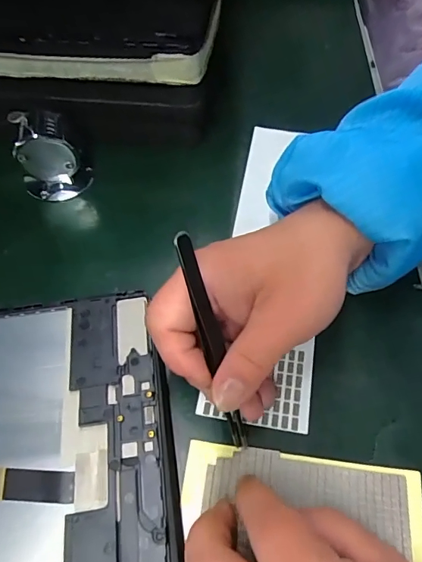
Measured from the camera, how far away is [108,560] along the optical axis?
183mm

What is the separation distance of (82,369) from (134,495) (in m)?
0.069

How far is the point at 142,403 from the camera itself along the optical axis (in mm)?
219

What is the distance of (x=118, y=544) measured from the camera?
187mm

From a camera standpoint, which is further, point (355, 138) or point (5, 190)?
point (5, 190)

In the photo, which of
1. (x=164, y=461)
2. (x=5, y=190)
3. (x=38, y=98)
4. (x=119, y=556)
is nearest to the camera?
(x=119, y=556)

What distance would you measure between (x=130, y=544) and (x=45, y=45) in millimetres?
315

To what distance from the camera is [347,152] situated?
0.730ft

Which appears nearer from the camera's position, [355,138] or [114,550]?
[114,550]

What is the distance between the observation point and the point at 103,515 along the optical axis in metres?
0.194

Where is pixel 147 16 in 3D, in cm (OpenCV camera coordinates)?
(-4.2, -17.7, 29.1)

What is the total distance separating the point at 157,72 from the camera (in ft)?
1.016

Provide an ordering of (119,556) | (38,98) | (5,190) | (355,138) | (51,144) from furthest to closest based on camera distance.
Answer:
(5,190), (38,98), (51,144), (355,138), (119,556)

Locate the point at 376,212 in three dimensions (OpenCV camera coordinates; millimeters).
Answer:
(82, -34, 211)

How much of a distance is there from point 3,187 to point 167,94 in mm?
198

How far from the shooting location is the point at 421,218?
8.53 inches

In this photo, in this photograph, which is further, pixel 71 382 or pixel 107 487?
pixel 71 382

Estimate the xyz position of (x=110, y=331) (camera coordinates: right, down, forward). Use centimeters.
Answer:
(-5.6, 2.8, 24.0)

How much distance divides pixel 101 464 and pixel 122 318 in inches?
3.08

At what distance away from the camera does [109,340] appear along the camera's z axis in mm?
237

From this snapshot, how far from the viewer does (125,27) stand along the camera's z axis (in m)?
0.299

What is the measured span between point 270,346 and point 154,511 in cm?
9.1
